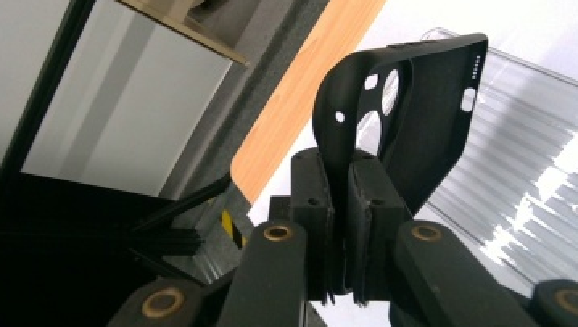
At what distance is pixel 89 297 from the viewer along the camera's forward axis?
110.1cm

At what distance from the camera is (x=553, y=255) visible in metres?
0.225

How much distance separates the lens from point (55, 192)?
3.511 feet

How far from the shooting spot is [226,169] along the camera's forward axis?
4.817 ft

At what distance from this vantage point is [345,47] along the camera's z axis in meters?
0.395

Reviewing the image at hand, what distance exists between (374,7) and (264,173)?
0.230 metres

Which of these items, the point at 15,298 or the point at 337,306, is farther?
the point at 15,298

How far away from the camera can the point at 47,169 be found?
4.178 ft

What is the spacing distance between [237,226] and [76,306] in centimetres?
55.8

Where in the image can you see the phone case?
[424, 126]

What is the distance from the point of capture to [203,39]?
4.396ft

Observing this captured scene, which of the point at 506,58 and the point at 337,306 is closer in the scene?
the point at 506,58

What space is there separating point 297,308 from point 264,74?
1.429 meters

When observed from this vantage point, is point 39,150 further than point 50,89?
Yes

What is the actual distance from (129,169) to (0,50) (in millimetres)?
597

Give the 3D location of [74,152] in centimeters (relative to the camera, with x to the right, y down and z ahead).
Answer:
(-78.4, -4.2, 129.0)

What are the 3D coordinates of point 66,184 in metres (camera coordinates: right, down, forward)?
(-0.681, 0.064, 1.082)

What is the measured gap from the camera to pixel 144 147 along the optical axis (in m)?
1.437

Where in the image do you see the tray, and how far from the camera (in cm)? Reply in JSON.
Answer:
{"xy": [553, 182], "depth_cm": 23.2}
